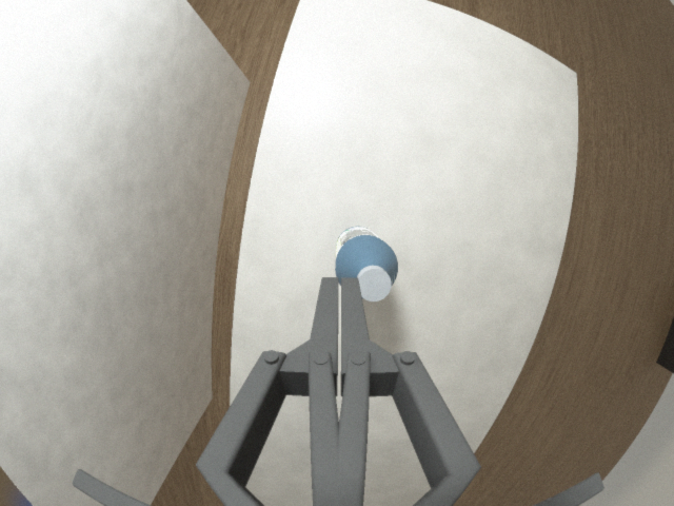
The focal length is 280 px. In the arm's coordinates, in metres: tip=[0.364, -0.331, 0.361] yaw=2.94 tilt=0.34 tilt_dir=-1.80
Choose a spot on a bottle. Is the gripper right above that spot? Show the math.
Bottle: at (365, 256)
Spot straight below the gripper: (338, 228)
Offset right in the image: about 0.027 m
Offset up in the image: about -0.013 m
Image right, in the arm's axes = (cos(yaw), sin(yaw)) = (cos(2.94), sin(2.94)) = (-0.980, 0.200)
Image up, in the arm's axes = (-sin(yaw), cos(yaw)) = (-0.200, -0.980)
Move = offset right * image right + offset up * image up = 0.027 * (-0.980, 0.200) + (-0.013) * (-0.200, -0.980) = (-0.024, 0.018) m
Goal = tip + move = (0.364, -0.331) + (-0.024, 0.018) = (0.340, -0.313) m
Distance to move = sqrt((-0.024)^2 + 0.018^2) = 0.030 m
Lined up (within 0.02 m)? 0.030 >= 0.02, so no
